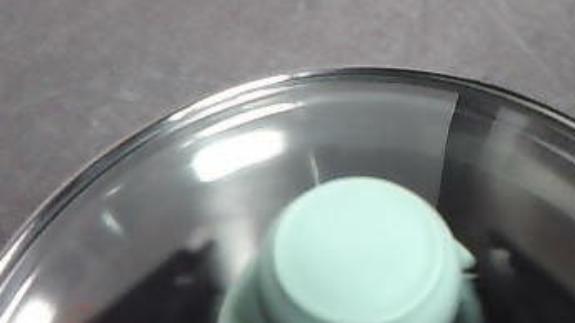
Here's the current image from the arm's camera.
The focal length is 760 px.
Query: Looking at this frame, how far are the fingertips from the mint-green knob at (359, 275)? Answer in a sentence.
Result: The straight-line distance between the gripper tips and the mint-green knob at (359, 275) is 0.014 meters.
